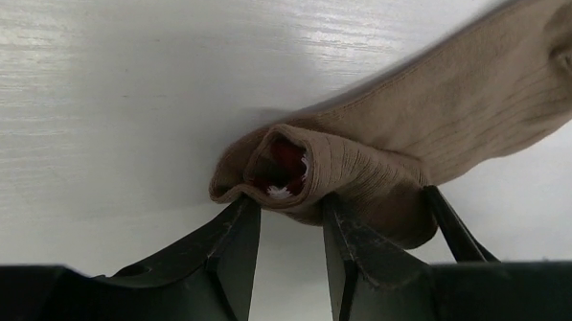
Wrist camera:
[request] If I'm looking through this camera, how far away is the tan sock?
(A) 0.229 m
(B) 0.506 m
(C) 0.154 m
(D) 0.341 m
[reply] C
[request] Side of the tan sock with respect to the end effector: left or right?
(A) right
(B) left
[reply] A
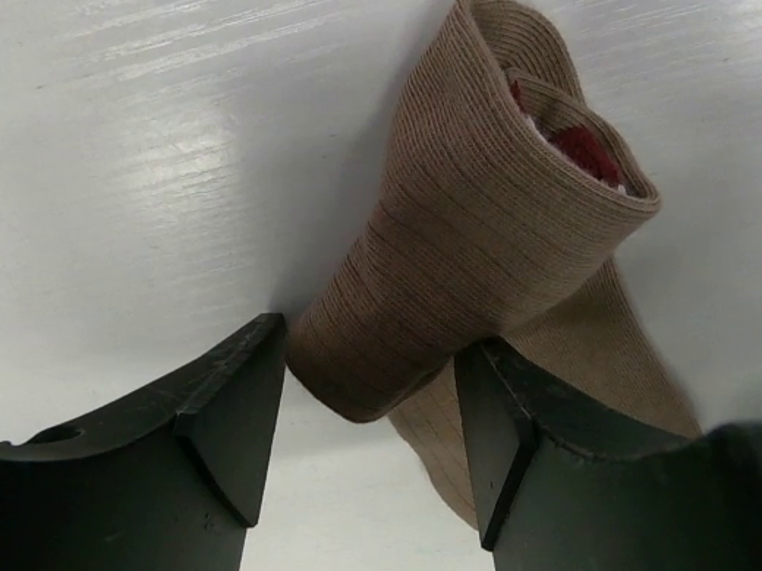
[request] If I'm looking through this camera, how far away is the tan sock at (488, 229)?
(A) 0.108 m
(B) 0.223 m
[reply] A
[request] Side of the tan sock at (488, 229) with respect to the end effector: left or right?
(A) right
(B) left
[reply] A
